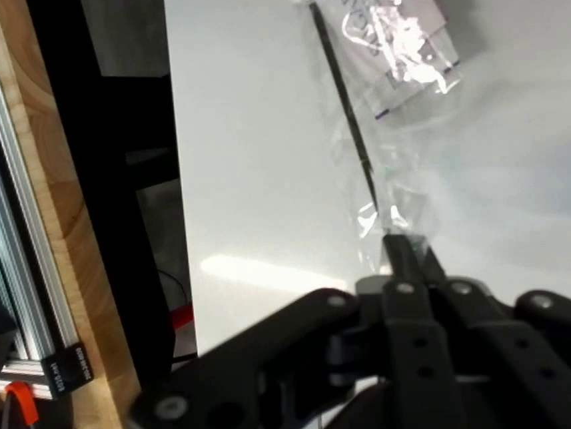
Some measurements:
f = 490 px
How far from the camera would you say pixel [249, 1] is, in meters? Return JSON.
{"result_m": 0.237}
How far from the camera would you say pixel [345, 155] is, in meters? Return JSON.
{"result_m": 0.224}
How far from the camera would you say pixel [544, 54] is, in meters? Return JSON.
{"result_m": 0.168}
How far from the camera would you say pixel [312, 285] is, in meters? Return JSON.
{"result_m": 0.253}
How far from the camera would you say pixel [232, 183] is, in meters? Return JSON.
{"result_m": 0.269}
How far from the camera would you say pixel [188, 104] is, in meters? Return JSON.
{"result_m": 0.275}
